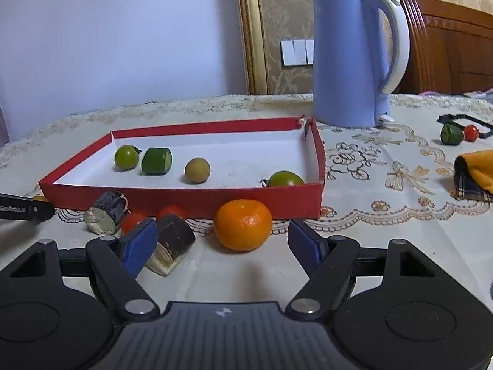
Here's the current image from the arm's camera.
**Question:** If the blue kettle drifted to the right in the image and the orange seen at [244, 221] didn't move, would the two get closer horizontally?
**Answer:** No.

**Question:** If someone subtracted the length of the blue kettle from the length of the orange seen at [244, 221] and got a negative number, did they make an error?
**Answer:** No.

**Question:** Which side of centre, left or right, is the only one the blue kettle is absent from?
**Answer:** Left.

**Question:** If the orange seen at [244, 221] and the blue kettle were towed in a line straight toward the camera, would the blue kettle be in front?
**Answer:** No.

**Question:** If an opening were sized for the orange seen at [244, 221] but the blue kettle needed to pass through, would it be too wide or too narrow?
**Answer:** Too narrow.

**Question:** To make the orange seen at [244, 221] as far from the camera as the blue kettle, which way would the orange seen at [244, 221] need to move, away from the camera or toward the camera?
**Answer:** Away from the camera.

